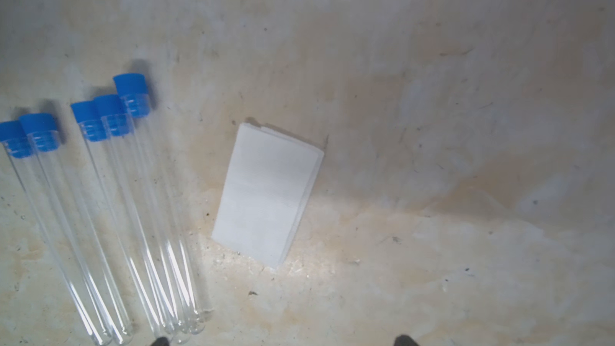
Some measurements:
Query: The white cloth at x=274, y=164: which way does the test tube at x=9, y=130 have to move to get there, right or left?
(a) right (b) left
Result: (a) right
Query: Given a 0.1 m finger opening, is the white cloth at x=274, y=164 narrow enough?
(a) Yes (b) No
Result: (a) Yes
